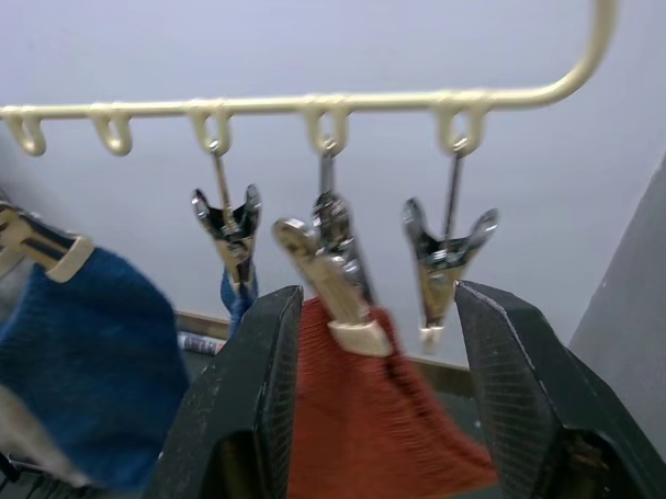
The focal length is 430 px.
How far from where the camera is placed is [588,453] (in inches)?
2.40

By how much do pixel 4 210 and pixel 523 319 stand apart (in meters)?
0.247

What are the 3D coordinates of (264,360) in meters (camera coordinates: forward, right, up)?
(0.072, -0.011, -0.019)

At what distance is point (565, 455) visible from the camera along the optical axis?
6.2 cm

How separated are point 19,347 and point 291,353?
23.7cm

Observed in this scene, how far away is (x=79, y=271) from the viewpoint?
252 mm

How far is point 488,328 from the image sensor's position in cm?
8.7

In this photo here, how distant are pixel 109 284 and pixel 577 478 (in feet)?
0.889

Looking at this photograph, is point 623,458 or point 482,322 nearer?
point 623,458

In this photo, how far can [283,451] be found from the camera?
77 millimetres

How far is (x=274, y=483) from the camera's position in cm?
7.0

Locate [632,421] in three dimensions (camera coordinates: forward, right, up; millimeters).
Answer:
(62, 45, -26)

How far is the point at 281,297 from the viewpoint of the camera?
93 millimetres

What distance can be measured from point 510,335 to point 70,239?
0.242 m

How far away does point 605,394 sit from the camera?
0.066 metres

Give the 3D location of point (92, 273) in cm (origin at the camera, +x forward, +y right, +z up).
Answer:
(25.8, -14.5, -1.5)

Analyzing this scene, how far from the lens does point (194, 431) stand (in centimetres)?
6.3

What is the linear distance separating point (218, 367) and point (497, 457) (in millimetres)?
55

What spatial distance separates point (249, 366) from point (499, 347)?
0.152ft
